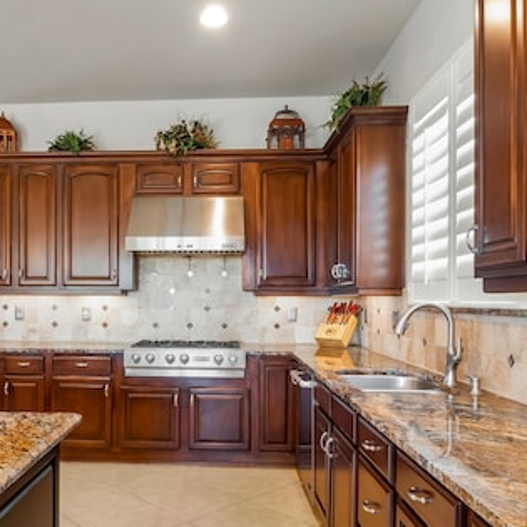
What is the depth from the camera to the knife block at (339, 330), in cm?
400.0
